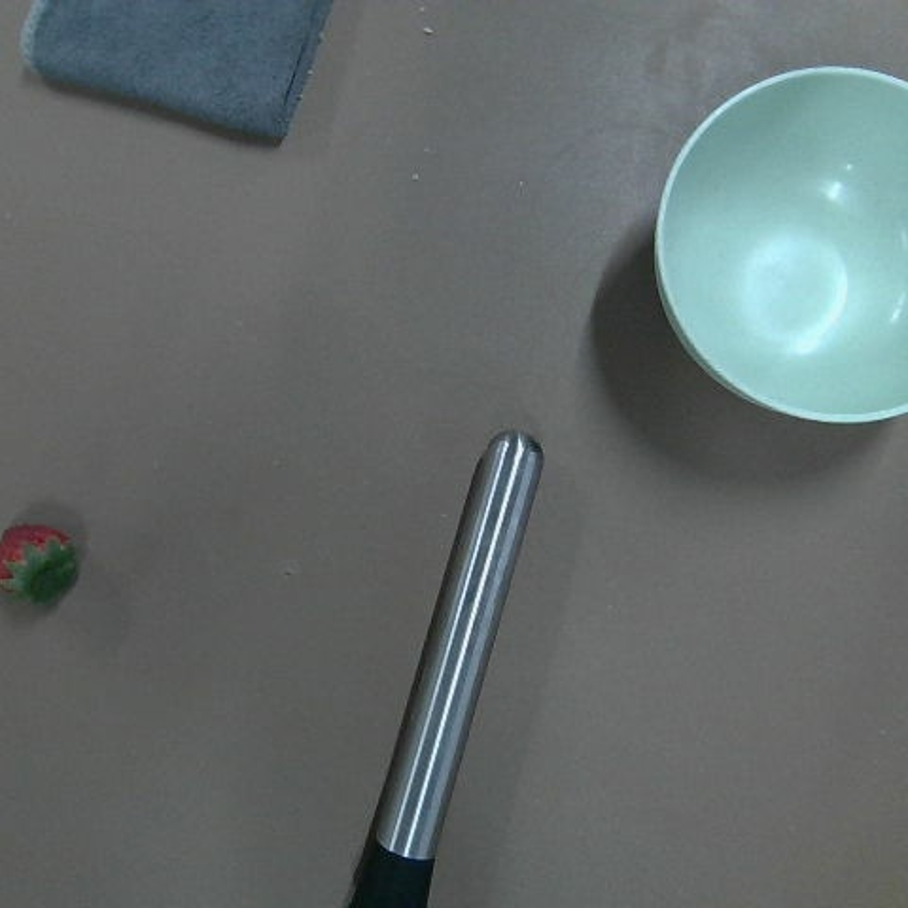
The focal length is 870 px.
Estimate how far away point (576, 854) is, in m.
0.359
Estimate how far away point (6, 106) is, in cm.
39.2
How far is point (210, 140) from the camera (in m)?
0.389
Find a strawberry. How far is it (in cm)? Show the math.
Pixel: (34, 566)
Edge pixels: (23, 596), (47, 526)
Apparent size = √((47 - 23)² + (596 - 526)²) = 74 px
True size ≈ 2.9 cm
Depth = focal length × true size / apparent size = 870 × 2.9 / 74 = 34.1 cm
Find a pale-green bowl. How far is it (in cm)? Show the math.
Pixel: (837, 231)
Edge pixels: (838, 69), (838, 420)
Apparent size = 420 - 69 = 351 px
True size ≈ 13.3 cm
Depth = focal length × true size / apparent size = 870 × 13.3 / 351 = 33.0 cm
